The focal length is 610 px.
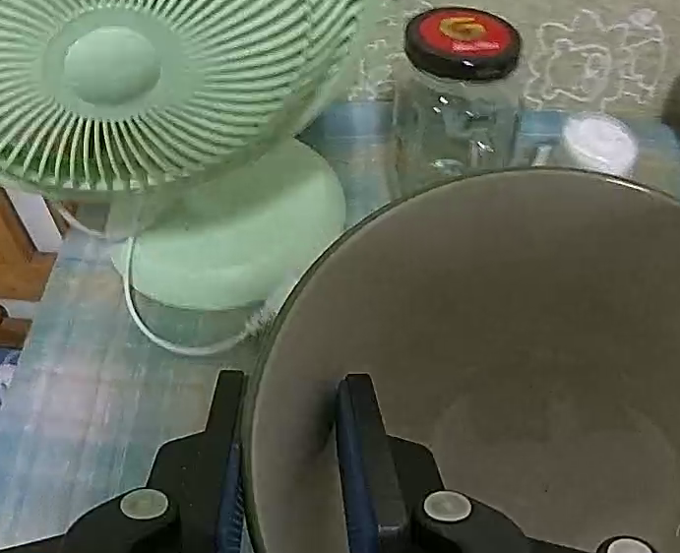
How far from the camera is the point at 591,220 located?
5.17 inches

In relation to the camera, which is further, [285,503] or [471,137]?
[471,137]

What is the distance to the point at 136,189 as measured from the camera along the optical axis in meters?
0.26

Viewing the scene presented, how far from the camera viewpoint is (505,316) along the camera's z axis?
0.466 feet

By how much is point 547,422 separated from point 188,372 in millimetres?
252

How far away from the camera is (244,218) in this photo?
0.40 metres

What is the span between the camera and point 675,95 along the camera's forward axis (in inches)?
18.41

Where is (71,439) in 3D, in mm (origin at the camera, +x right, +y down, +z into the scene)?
(-155, 98, 321)

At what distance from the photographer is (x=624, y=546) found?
0.07 meters

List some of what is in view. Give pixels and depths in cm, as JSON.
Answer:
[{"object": "large grey bowl", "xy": [540, 352], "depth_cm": 14.6}]

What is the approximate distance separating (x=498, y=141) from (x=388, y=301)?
9.87 inches

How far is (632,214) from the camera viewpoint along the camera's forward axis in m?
0.13

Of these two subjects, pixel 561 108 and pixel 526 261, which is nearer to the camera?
pixel 526 261

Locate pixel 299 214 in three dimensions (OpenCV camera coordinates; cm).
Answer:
(-2.7, -4.2, 40.8)

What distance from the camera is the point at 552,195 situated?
13.0cm

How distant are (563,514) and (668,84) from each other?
45.7cm

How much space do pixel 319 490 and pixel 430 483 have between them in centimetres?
2.3

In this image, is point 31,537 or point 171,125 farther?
point 31,537
